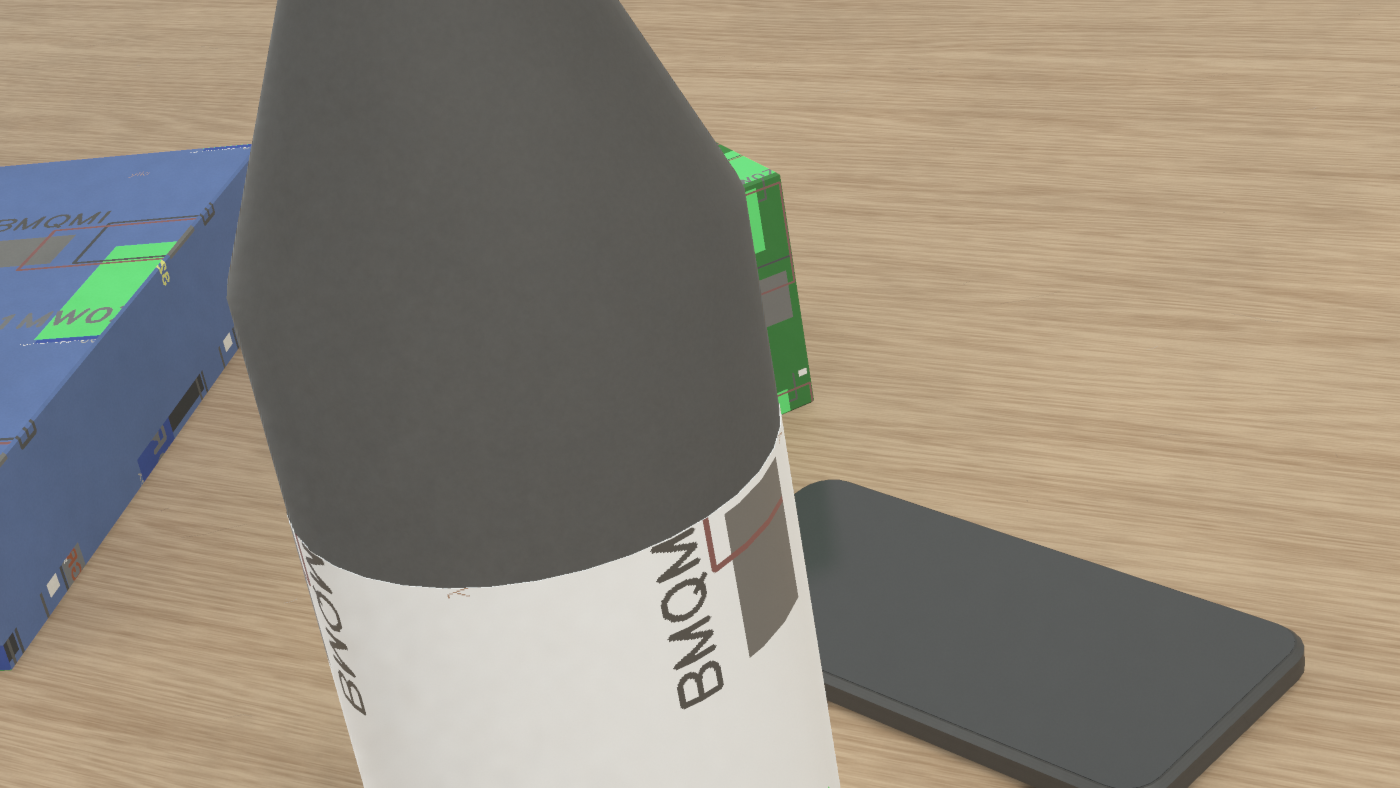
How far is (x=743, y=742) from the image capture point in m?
0.335

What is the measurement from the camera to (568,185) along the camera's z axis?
11.59 inches

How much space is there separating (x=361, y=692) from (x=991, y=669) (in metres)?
0.216

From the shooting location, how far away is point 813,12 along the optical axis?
96.4cm

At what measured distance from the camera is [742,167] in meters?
0.631

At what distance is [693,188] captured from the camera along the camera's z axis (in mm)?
308

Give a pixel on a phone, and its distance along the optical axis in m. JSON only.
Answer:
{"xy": [1028, 648], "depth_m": 0.520}

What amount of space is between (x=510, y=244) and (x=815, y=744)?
0.346ft

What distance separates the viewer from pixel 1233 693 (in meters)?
0.494

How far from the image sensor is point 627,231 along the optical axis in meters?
0.298

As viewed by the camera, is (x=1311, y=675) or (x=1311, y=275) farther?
(x=1311, y=275)

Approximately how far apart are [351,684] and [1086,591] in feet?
0.811

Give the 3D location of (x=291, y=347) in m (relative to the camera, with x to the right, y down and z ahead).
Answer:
(-0.055, -0.006, 0.302)

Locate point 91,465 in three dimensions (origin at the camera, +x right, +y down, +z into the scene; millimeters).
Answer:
(-174, 20, 646)

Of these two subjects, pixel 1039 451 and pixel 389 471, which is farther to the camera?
pixel 1039 451

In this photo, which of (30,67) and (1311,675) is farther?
(30,67)

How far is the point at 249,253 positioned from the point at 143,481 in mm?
385

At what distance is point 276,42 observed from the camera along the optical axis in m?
0.304
